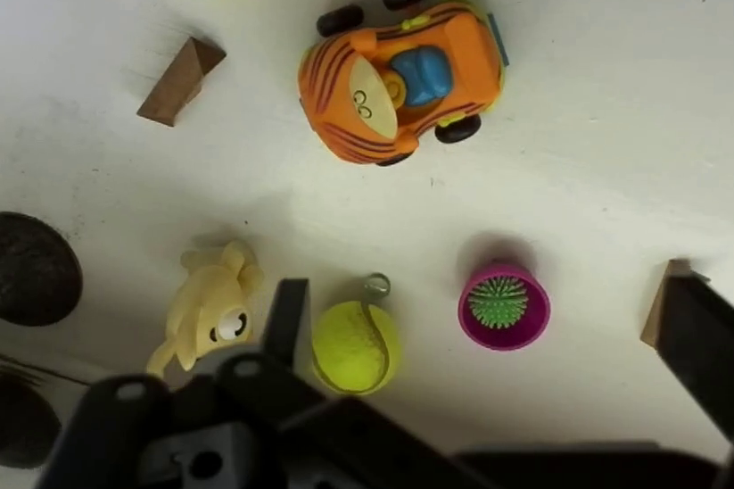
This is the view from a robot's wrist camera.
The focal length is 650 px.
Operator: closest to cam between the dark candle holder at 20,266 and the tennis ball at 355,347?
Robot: The tennis ball
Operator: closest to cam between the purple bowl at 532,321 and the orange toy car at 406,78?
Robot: The orange toy car
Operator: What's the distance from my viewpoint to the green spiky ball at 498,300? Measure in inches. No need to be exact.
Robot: Approx. 17 in
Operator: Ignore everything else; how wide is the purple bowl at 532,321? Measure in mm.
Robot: Approx. 60 mm
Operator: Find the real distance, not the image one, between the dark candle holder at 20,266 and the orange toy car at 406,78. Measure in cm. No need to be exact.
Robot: Approx. 34 cm
